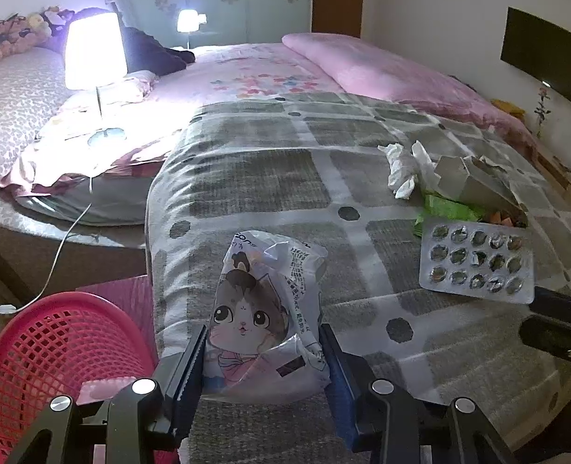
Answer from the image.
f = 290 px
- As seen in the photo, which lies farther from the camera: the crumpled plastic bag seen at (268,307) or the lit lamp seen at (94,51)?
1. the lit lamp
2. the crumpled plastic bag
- 1.
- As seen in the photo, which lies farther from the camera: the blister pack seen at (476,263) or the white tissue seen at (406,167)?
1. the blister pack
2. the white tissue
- 2.
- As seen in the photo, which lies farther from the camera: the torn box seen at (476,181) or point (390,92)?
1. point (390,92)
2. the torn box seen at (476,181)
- 1.
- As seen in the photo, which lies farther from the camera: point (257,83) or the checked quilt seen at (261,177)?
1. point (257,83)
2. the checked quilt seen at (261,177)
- 1.
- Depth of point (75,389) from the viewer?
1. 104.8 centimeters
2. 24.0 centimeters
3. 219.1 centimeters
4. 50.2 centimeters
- 2.
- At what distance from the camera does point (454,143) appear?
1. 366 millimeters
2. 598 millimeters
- 1.
